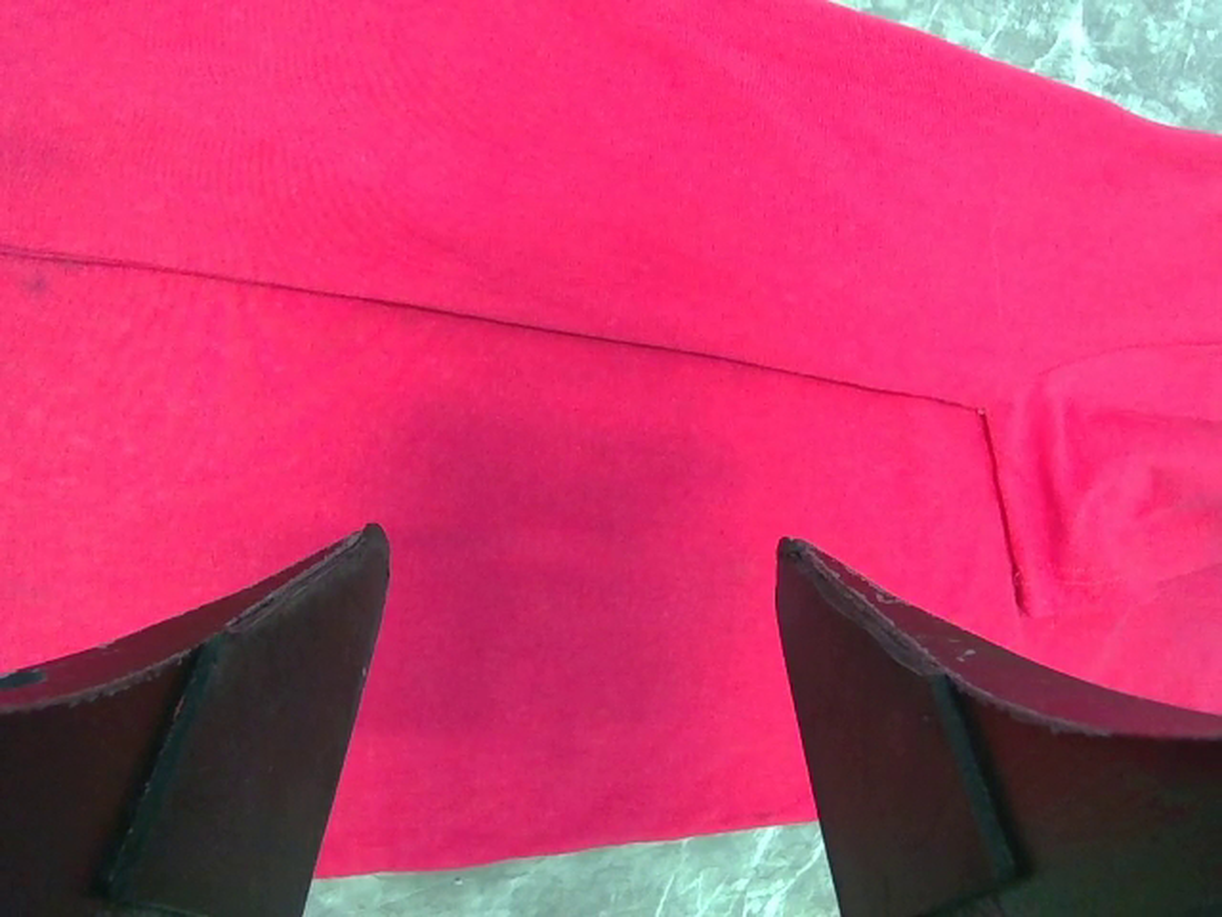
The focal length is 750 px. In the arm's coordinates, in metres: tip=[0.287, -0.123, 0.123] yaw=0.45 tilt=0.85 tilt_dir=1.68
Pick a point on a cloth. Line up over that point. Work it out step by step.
Cloth: pixel (604, 297)
Spot straight below the gripper: (475, 485)
Gap right in the image ~ 0.043 m
Gap up in the image ~ 0.064 m
Image right, in the arm's axes = (cos(yaw), sin(yaw)) = (cos(0.45), sin(0.45)) = (0.900, 0.435)
Image up, in the arm's axes = (-sin(yaw), cos(yaw)) = (-0.435, 0.900)
Move = gap right * image right + gap up * image up = 0.043 * (0.900, 0.435) + 0.064 * (-0.435, 0.900) = (0.011, 0.076) m
Goal = tip + move = (0.287, -0.123) + (0.011, 0.076) = (0.298, -0.047) m
Length of the move = sqrt(0.011**2 + 0.076**2) = 0.077 m
Lined up before the move (within 0.02 m)? 0.077 >= 0.02, so no
